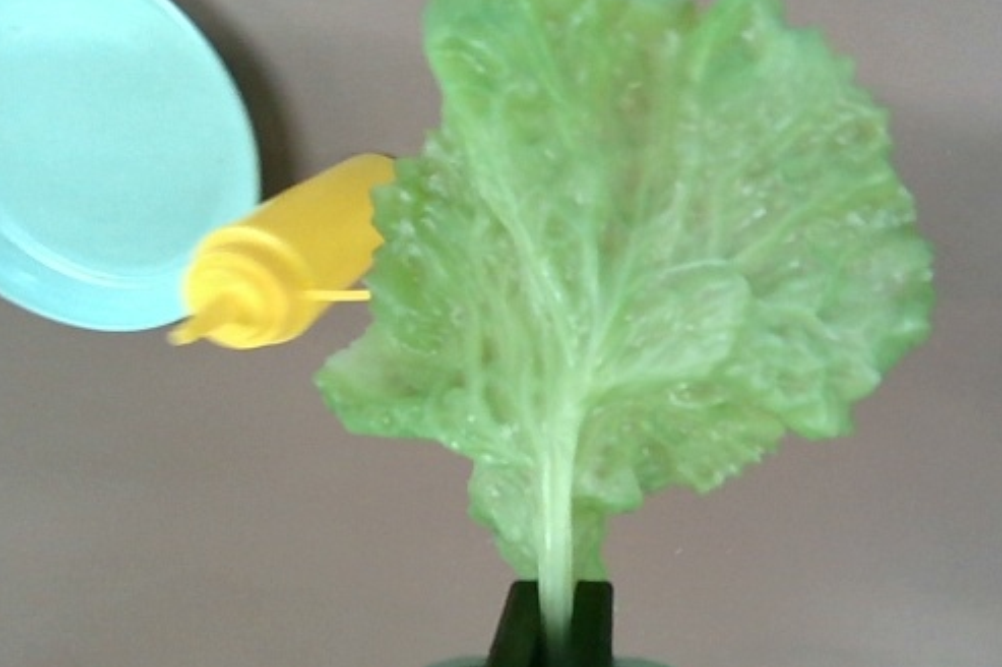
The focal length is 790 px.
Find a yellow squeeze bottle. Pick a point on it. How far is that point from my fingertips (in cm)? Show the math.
Where the fingertips would meet: pixel (565, 629), depth ≈ 16.4 cm
Yellow squeeze bottle: pixel (267, 273), depth ≈ 27.5 cm
Forward = object depth − fingertip depth = 27.5 − 16.4 = 11.1 cm
Right of the fingertips ≈ -11.2 cm
Down from the fingertips ≈ -8.4 cm
Total distance = √(forward² + right² + down²) = √(11.1² + (-11.2)² + (-8.4)²) = 17.9 cm
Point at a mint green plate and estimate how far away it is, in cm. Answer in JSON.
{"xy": [108, 137], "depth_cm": 40.1}
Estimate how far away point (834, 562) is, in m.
0.498
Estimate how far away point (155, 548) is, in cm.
52.9
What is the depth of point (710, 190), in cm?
14.3
